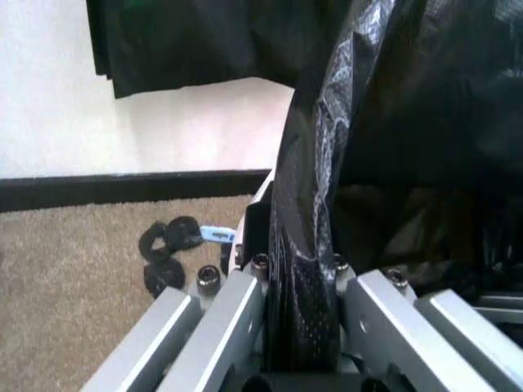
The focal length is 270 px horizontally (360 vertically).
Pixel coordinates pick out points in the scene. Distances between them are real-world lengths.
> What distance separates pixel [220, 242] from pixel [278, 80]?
About 0.248 metres
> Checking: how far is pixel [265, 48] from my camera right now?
About 0.379 metres
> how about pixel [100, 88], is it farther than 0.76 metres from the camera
Nope
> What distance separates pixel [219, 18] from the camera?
About 0.323 metres
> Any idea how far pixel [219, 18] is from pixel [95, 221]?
About 0.344 metres
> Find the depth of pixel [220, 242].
About 0.511 metres
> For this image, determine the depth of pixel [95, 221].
About 0.467 metres
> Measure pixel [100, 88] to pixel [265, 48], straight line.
About 0.239 metres
